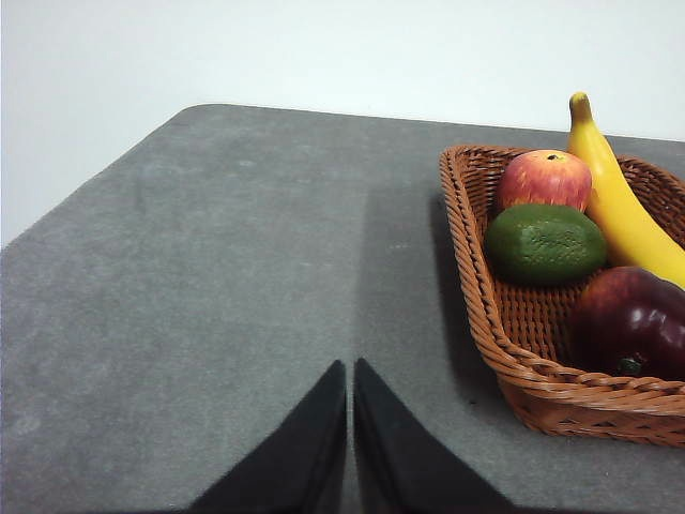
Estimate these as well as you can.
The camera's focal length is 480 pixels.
Going straight from the basket at pixel <556, 391> to the plum at pixel <632, 321> covers 3.0 in.
The depth of the basket at pixel <556, 391> is 8.1 in.
The depth gap between the spot at <666, 320> and the farther spot at <333, 276> is 4.6 in.
